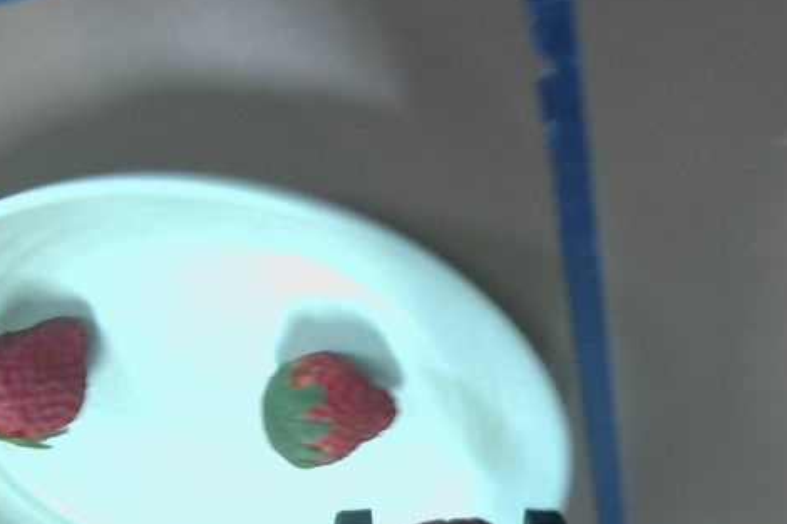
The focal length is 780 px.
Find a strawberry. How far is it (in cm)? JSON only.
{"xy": [324, 405], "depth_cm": 20.1}
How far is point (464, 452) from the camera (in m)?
0.240
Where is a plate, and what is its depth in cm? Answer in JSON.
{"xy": [156, 514], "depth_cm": 27.0}
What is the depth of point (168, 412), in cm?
23.8
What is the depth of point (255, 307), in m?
0.208
